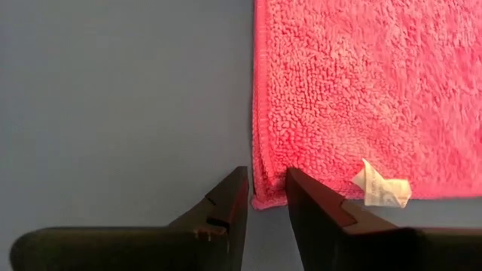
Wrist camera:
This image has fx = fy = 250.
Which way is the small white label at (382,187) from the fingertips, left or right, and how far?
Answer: right by 5.6 centimeters
